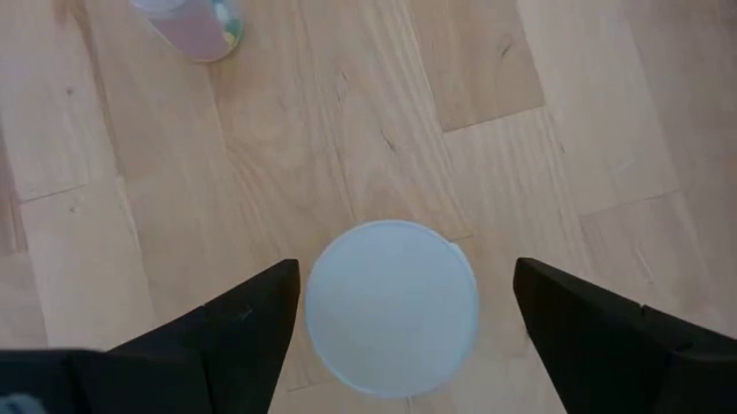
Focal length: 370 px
If a sonar at the camera pinged, whose echo would come back last, the bottle located at (198, 24) or the white cap located at (393, 297)?
the bottle
After an up-down flip of the picture, where would the white cap located at (393, 297) sit relative to the bottle located at (198, 24): left or right?
right
If the arm must stay on the far side of the white cap located at (393, 297) from the bottle located at (198, 24), which side of the white cap located at (393, 297) should it be on, right or left?
right
When handing tools across in bottom-to-top image order, which of the bottle located at (198, 24) or the white cap located at (393, 297) passes over last?
the bottle
